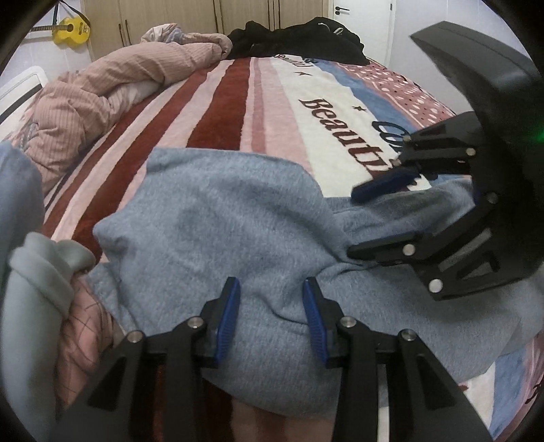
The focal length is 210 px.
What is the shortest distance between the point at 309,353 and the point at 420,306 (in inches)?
3.20

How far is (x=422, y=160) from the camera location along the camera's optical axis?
0.370 feet

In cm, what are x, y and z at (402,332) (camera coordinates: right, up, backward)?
(5.5, -4.3, -6.6)

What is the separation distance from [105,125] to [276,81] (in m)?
0.432

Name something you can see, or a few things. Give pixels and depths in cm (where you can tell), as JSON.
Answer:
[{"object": "yellow guitar", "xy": [71, 30]}, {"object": "pink quilt", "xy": [102, 88]}, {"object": "striped blanket", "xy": [238, 112], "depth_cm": 29.0}]

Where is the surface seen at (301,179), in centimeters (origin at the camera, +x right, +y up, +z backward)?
(2.1, 3.4, -14.0)

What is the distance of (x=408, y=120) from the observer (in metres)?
0.273

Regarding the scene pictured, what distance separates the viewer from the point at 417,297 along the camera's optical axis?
0.110 m

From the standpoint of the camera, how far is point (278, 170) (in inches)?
5.58

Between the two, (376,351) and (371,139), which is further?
(371,139)

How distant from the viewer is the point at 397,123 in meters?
0.263

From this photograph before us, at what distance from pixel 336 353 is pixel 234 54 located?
3.287ft

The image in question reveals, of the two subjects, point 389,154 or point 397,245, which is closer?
point 397,245

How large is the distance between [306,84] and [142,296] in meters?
0.457

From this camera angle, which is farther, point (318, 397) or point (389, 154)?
point (389, 154)

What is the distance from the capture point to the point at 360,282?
12.6cm

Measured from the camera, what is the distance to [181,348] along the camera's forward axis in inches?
2.41

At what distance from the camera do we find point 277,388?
0.272 ft
